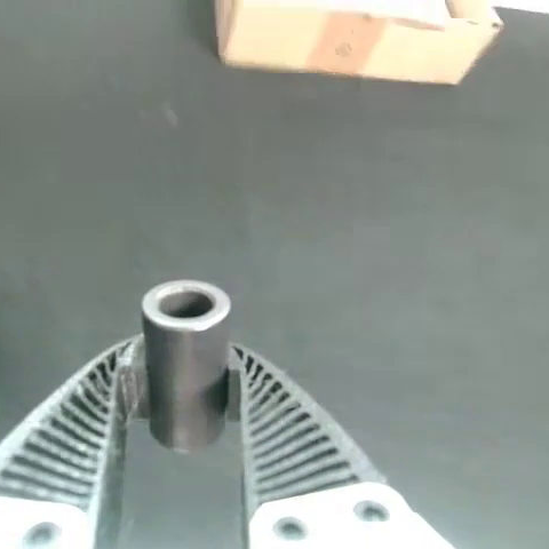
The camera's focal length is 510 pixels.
Length of the dark sleeve at pixel <184, 367> (centimetres)? A rough figure will do. Tell me briefly. Answer: Estimated 4 cm.
Can I get the width of the dark sleeve at pixel <184, 367> (centimetres)? A rough figure will do. Tell me briefly. Answer: Something like 2 cm.
From where this photo was taken, how far away is the dark sleeve at pixel <184, 367> (centimetres)? A rough figure will do. Tell me briefly. Answer: Close to 11 cm.
